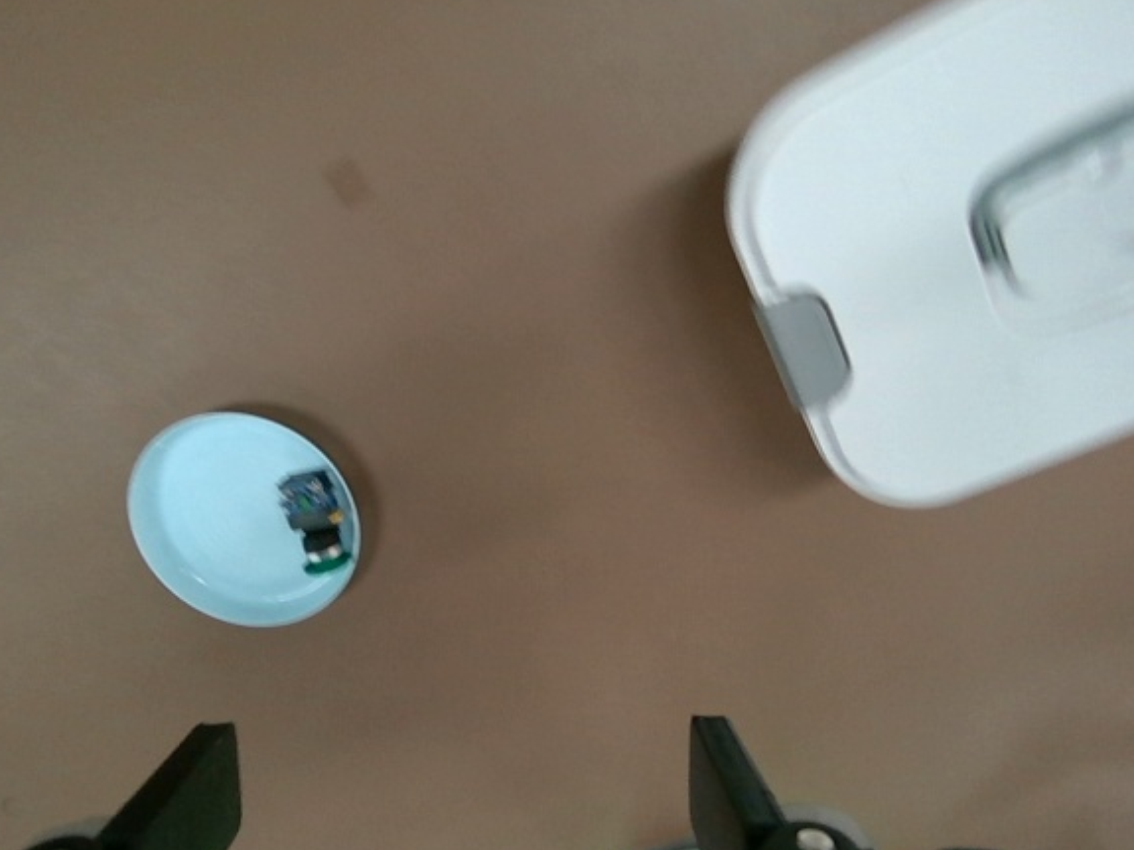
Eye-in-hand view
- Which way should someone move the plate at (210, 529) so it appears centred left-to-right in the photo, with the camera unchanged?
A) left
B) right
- B)
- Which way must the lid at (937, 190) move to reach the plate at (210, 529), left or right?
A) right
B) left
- B)
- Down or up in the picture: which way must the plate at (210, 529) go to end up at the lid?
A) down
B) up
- B)
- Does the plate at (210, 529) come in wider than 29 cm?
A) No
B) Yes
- A)
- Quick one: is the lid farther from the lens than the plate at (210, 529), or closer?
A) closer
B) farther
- A)
